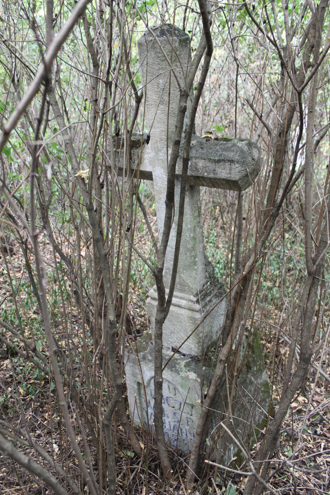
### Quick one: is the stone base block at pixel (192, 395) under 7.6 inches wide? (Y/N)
N.

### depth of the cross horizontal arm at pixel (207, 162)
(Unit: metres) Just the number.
1.550

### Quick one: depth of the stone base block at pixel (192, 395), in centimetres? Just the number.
179.1

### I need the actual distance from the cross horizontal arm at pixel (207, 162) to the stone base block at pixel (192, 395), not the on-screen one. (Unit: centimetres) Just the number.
87.3

